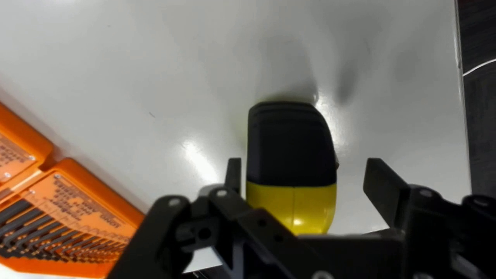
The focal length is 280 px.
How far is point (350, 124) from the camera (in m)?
0.19
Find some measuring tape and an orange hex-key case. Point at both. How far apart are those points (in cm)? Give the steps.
Measuring tape: pixel (292, 147), depth ≈ 14.3 cm
Orange hex-key case: pixel (85, 209), depth ≈ 23.8 cm
Offset across the image ≈ 16.8 cm
Depth offset = 23.8 - 14.3 = 9.5 cm
Distance = √(offset across the image² + depth offset²) = √(16.8² + 9.5²) = 19.3 cm
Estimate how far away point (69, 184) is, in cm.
22.1
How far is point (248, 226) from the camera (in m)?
0.09
